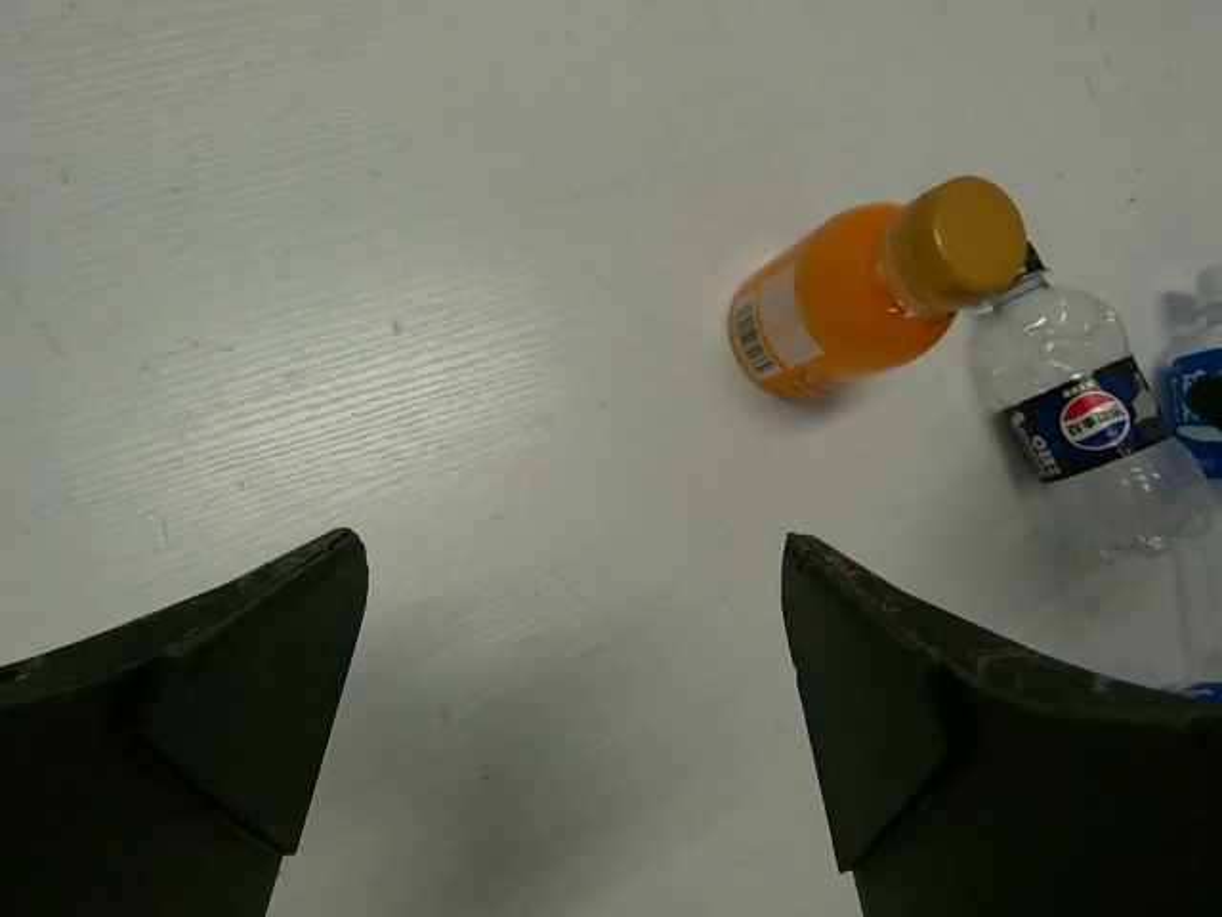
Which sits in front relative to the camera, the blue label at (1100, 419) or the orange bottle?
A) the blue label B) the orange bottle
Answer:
B
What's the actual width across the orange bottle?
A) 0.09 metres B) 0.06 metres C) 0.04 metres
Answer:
B
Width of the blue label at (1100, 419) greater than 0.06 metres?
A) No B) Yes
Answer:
A
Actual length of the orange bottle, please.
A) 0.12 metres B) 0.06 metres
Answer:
A
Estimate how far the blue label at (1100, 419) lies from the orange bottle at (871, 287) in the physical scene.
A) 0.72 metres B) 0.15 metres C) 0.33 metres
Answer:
B
